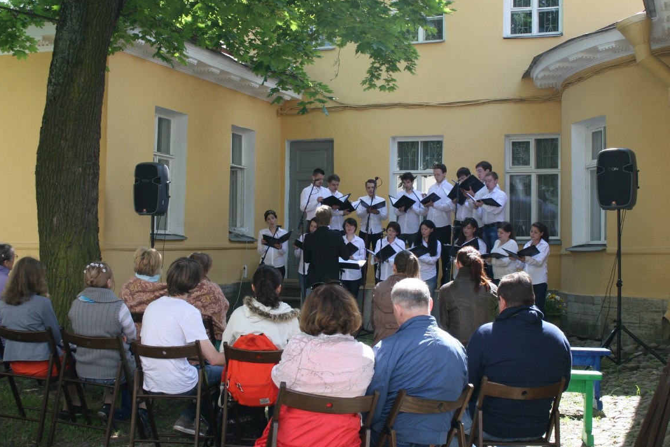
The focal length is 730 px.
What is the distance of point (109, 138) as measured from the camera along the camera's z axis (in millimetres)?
9547

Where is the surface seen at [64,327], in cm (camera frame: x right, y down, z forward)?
(-234, 89, 626)

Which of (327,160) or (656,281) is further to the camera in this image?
(327,160)

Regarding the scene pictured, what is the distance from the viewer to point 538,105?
487 inches

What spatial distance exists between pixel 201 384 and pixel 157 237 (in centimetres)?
613

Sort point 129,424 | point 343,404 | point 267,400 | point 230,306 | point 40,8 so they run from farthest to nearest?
point 230,306
point 40,8
point 129,424
point 267,400
point 343,404

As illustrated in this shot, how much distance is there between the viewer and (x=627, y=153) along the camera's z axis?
26.3 ft

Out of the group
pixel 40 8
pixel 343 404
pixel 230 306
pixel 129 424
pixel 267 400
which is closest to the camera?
pixel 343 404

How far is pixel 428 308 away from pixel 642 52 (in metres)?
6.49

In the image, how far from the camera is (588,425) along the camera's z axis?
5224mm

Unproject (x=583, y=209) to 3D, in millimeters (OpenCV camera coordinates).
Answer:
(3785, -209, 11107)

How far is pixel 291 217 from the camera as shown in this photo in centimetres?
1386

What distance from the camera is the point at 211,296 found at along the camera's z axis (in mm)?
5791

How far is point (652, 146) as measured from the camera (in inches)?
367

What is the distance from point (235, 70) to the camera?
38.6 ft

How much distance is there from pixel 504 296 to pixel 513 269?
5.54 metres

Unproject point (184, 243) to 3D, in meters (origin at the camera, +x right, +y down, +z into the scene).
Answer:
(-2.30, 0.30, 11.09)

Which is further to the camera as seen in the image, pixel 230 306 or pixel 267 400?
pixel 230 306

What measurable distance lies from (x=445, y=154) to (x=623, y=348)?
16.7ft

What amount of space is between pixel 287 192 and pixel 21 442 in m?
9.06

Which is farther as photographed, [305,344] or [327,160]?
[327,160]

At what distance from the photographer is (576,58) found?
407 inches

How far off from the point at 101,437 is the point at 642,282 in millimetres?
7026
